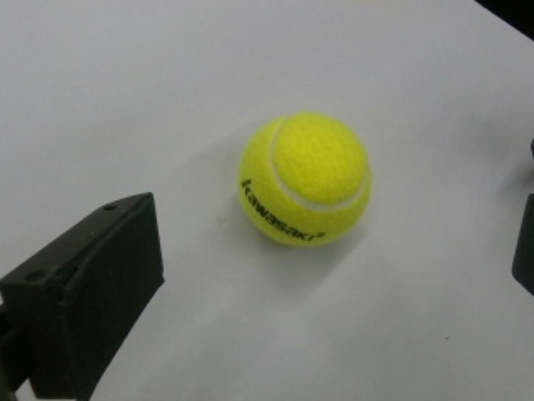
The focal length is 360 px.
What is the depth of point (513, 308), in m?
0.22
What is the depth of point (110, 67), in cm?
22.9
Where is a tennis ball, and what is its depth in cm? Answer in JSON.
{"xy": [304, 179], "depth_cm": 15.2}
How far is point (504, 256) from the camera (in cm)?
23.8
